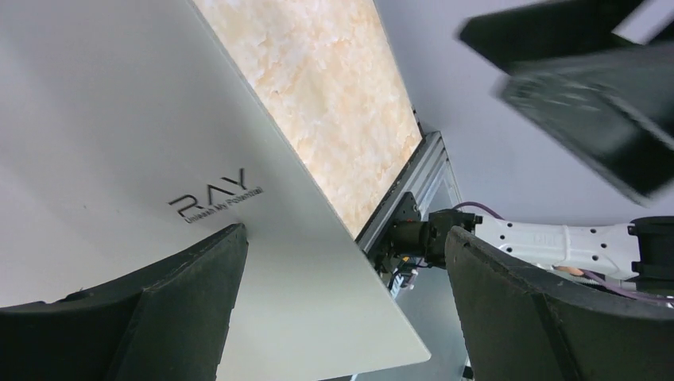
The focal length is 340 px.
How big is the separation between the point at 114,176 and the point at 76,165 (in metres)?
0.015

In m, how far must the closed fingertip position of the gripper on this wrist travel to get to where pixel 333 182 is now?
0.351

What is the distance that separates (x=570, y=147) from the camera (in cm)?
14.6

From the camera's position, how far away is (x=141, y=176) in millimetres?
125

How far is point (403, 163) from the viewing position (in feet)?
2.161

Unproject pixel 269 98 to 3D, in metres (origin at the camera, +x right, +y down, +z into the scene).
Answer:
(-0.089, -0.111, 0.413)

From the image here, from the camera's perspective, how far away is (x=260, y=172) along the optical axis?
0.401ft

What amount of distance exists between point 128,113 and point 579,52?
0.773ft

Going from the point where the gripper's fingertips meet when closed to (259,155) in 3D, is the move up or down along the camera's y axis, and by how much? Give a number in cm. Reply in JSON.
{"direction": "up", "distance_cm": 3.1}

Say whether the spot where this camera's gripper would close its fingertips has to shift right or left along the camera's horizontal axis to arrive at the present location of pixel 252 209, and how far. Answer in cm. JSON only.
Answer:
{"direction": "left", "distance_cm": 3.4}

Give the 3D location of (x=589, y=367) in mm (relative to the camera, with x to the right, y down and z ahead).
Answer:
(44, 32, 61)

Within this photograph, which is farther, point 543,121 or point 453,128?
point 453,128

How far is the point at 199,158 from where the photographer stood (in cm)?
12.0

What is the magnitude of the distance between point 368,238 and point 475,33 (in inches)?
15.41

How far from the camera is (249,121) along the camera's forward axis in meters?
0.113

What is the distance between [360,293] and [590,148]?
117mm

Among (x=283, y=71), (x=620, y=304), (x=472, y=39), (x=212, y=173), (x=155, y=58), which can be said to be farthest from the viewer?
(x=283, y=71)

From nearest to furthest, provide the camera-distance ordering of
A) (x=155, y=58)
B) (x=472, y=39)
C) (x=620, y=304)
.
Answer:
(x=620, y=304), (x=155, y=58), (x=472, y=39)

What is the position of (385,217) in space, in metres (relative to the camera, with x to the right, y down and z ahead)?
(0.074, 0.046, 0.594)

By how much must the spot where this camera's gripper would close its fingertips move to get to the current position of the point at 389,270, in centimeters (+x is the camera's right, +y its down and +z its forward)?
(8.0, 11.6, 43.4)

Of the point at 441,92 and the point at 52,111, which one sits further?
the point at 441,92

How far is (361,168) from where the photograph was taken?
21.76 inches

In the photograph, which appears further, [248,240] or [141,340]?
[248,240]

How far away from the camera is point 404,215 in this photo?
24.85 inches

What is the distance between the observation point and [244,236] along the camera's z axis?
14.6 cm

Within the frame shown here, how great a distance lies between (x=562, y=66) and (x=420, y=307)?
2.067 feet

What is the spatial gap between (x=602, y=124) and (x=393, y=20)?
0.632 metres
